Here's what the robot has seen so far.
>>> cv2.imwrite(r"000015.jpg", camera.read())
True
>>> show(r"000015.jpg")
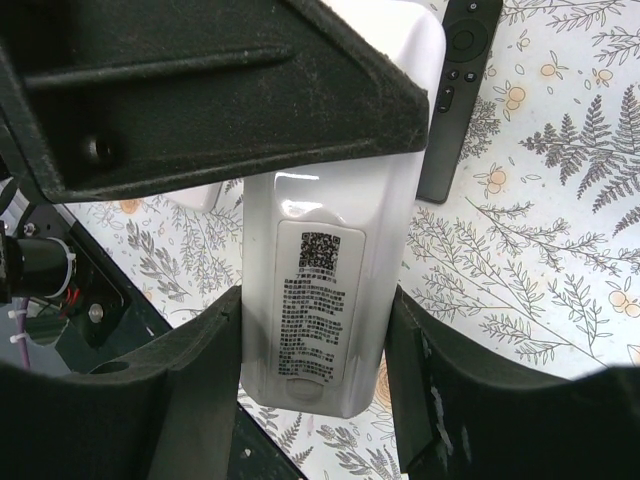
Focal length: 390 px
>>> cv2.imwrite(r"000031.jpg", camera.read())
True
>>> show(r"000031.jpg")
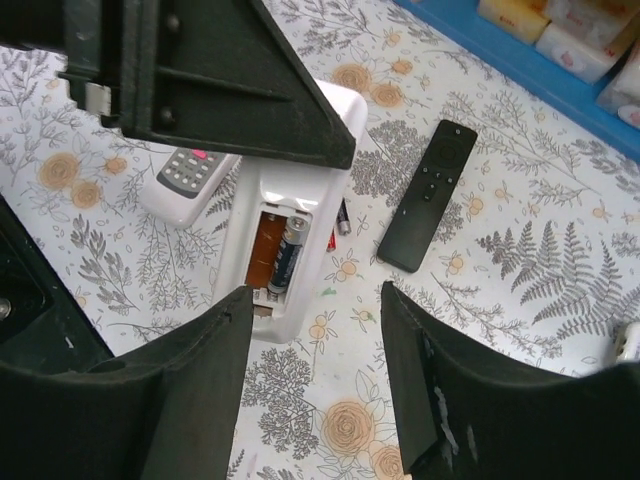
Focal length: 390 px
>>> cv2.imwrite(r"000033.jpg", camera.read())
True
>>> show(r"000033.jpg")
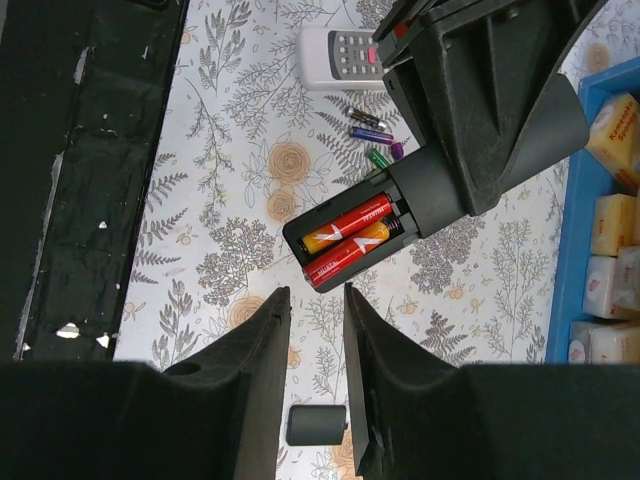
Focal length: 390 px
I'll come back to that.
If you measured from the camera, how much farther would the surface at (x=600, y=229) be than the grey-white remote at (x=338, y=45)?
Close to 94 mm.
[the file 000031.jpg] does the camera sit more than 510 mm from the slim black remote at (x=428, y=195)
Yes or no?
No
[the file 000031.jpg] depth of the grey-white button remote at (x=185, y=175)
About 355 mm.
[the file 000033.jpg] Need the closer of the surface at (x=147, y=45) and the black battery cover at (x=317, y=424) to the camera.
The surface at (x=147, y=45) sits closer.
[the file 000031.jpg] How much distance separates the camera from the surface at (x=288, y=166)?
About 170 mm from the camera.
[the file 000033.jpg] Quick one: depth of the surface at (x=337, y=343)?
Roughly 387 mm from the viewpoint.
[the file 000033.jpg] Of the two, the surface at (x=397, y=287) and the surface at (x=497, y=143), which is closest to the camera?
The surface at (x=497, y=143), it seems.
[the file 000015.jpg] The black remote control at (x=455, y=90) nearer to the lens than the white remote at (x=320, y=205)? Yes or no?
No
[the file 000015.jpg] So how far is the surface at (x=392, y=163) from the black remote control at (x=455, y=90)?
It comes to 212 mm.
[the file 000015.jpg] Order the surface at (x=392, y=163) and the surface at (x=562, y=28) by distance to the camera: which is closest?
That's the surface at (x=392, y=163).
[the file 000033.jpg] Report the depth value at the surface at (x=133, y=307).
The camera is 331 mm from the surface at (x=133, y=307).
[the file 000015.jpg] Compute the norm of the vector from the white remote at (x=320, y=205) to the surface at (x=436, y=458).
Roughly 64 mm.
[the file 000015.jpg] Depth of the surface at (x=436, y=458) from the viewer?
Somewhere near 82 mm.
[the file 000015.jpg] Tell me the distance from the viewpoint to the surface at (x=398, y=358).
120 mm, roughly.
